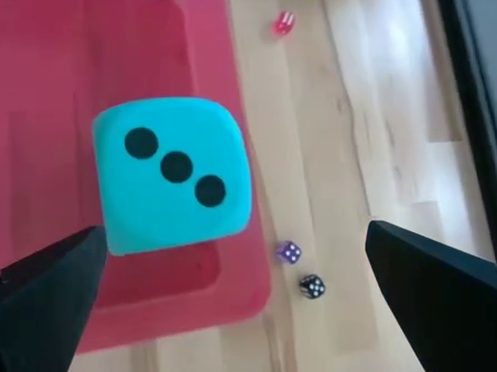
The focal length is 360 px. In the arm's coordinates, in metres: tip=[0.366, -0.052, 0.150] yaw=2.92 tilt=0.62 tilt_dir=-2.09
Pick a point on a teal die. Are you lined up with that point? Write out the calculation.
Teal die: pixel (174, 178)
Going straight down, the gripper lands at: (181, 257)
Offset right in the image ≈ -0.014 m
Offset up in the image ≈ 0.037 m
Image right, in the arm's axes = (cos(yaw), sin(yaw)) = (cos(2.92), sin(2.92)) = (-0.976, 0.220)
Image up, in the arm's axes = (-sin(yaw), cos(yaw)) = (-0.220, -0.976)
Move = offset right × image right + offset up × image up = -0.014 × (-0.976, 0.220) + 0.037 × (-0.220, -0.976) = (0.006, -0.039) m
Goal = tip + move = (0.366, -0.052) + (0.006, -0.039) = (0.372, -0.091) m
Distance to move = √(0.006² + (-0.039)²) = 0.039 m
Lined up (within 0.02 m)? 0.039 ≥ 0.02, so no
